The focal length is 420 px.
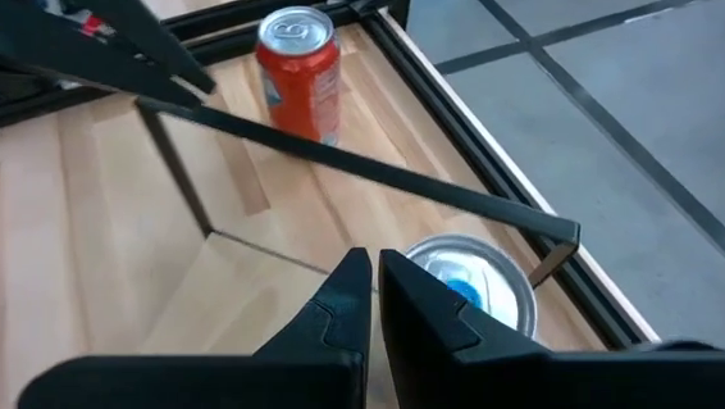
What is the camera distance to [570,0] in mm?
2001

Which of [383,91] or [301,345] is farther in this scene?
[383,91]

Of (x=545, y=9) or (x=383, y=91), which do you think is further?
(x=545, y=9)

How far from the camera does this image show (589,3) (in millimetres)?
1996

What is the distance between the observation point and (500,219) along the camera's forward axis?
0.17 meters

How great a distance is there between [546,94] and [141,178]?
163.6cm

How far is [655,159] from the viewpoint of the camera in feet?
4.96

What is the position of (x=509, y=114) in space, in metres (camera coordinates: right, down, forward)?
(0.549, -0.337, 1.602)

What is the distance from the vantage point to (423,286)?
0.272 feet

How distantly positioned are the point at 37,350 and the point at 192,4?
1.379 ft

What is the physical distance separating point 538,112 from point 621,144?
305 mm

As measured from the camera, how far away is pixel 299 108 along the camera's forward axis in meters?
0.33

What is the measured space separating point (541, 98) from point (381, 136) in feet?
4.75

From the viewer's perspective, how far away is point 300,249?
0.35m

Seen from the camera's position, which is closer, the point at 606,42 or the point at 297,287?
the point at 297,287

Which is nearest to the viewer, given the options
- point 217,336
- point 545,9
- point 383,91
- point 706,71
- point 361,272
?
point 361,272

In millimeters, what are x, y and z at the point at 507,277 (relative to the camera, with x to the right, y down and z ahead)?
(51, 26, 152)

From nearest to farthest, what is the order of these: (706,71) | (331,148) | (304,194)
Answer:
1. (331,148)
2. (304,194)
3. (706,71)

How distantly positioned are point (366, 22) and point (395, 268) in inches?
18.17

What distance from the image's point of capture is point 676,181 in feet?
4.81

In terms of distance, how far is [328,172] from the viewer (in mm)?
391

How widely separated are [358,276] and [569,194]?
1.50 m

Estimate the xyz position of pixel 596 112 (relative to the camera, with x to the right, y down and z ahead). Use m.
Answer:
(0.883, -0.349, 1.625)
